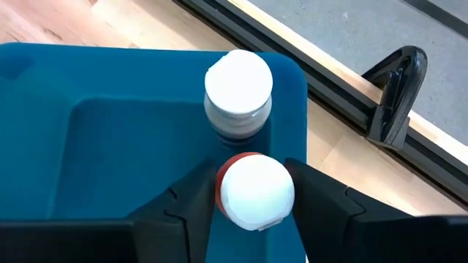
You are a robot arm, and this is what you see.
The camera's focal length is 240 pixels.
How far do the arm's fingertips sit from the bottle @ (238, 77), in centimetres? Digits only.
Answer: 4.3
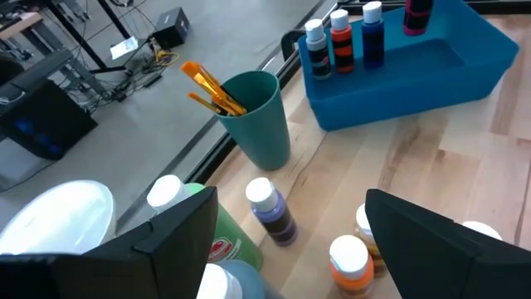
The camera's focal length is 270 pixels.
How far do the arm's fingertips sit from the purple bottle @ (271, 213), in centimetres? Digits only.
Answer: 15.4
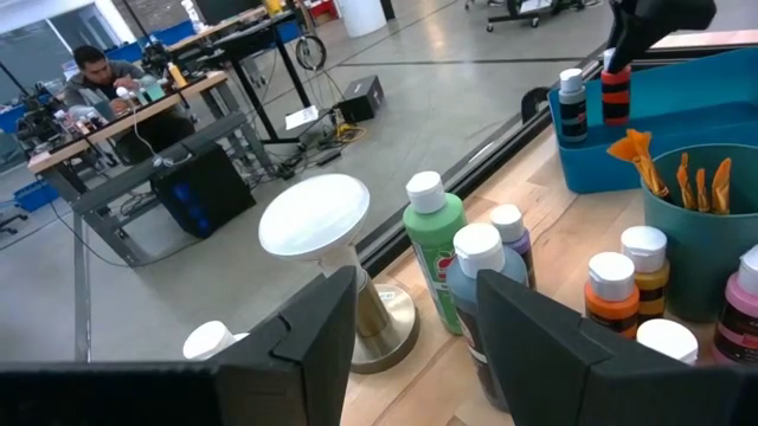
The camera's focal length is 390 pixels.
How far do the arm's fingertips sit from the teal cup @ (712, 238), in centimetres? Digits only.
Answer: 24.2
